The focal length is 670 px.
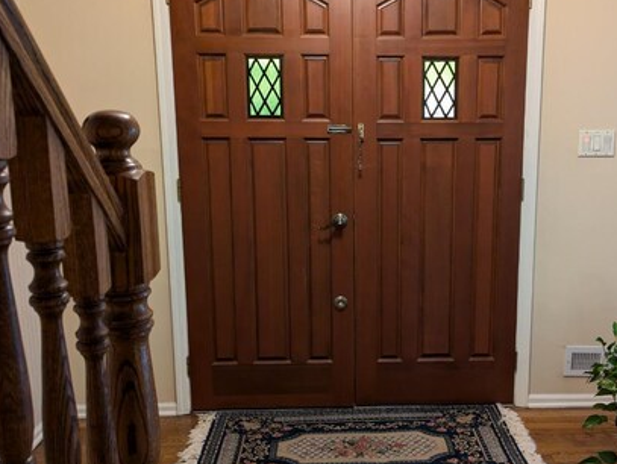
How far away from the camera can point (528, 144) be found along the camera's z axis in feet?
9.41

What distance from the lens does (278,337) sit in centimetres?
308

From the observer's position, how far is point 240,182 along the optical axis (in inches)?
117

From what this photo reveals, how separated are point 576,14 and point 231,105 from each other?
152 cm

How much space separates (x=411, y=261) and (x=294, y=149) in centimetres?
72

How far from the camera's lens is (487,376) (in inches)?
121

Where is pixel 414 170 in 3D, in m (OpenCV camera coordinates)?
(0.47, -0.27, 2.93)

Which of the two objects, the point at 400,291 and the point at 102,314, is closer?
the point at 102,314

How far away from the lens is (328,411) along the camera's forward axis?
3.10m

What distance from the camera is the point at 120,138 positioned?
104 centimetres

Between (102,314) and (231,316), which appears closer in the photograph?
(102,314)

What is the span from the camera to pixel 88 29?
9.46 feet

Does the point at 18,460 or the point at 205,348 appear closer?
the point at 18,460

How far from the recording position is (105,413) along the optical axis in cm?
107

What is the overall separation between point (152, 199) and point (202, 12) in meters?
1.94

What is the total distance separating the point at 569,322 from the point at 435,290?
65 centimetres

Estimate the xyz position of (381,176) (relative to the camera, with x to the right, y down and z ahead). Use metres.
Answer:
(0.32, -0.24, 2.94)

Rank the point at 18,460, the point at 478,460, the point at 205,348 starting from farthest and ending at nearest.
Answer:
1. the point at 205,348
2. the point at 478,460
3. the point at 18,460

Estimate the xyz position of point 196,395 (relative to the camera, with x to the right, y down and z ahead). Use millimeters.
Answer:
(-515, 756, 3148)

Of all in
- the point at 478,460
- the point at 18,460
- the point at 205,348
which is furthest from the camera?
the point at 205,348

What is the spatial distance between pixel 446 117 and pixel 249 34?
907 millimetres

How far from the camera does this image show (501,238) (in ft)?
9.71

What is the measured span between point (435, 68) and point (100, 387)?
87.3 inches
